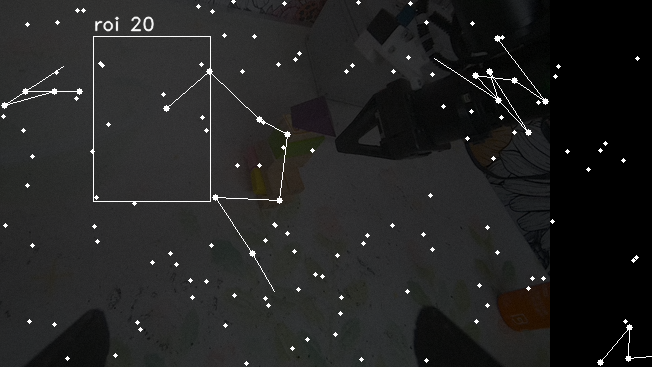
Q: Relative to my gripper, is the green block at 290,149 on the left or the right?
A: right
